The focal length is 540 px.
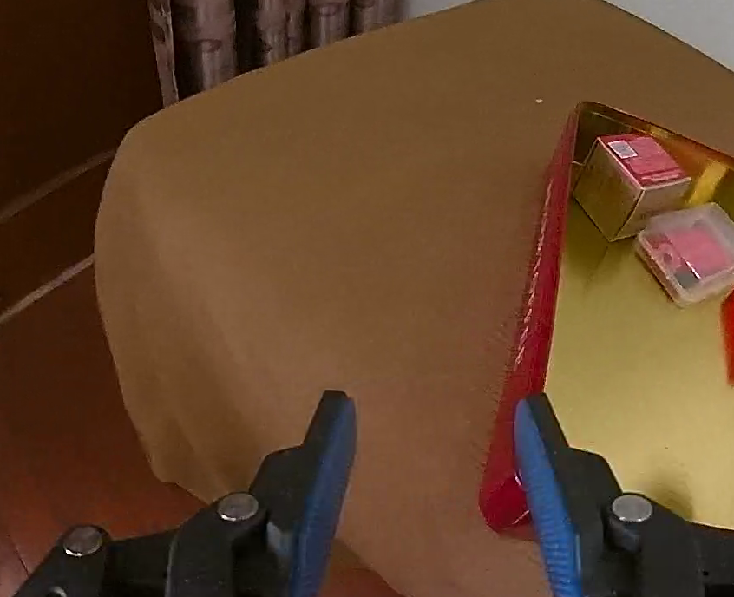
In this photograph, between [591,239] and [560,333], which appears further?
[591,239]

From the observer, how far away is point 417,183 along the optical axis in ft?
1.01

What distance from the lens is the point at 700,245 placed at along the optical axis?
0.26 meters

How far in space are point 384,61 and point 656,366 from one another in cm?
30.7

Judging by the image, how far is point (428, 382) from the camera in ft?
0.76

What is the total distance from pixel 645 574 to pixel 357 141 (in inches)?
12.16

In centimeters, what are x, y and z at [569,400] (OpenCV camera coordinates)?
(8.9, 4.7, 22.2)

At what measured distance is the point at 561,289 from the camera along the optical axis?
0.26 metres

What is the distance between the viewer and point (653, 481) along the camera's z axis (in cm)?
19.9

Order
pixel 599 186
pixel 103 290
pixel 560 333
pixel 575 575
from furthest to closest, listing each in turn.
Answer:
pixel 103 290 → pixel 599 186 → pixel 560 333 → pixel 575 575

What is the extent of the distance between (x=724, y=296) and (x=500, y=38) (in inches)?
12.45

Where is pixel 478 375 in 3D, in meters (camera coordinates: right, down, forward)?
(0.049, 0.035, 0.233)

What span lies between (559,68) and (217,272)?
343 millimetres

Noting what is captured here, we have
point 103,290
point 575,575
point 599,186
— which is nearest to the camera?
point 575,575

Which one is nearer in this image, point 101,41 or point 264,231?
point 264,231

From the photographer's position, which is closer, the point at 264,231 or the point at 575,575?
the point at 575,575

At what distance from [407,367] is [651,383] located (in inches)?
4.67

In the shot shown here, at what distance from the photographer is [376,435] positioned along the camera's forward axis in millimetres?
217

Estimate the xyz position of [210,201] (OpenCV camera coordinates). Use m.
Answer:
(-0.091, -0.054, 0.295)

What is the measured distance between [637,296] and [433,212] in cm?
12.3

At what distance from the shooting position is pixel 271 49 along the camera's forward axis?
770mm

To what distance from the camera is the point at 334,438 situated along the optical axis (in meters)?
0.10

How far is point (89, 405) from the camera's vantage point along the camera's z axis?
82.9 cm
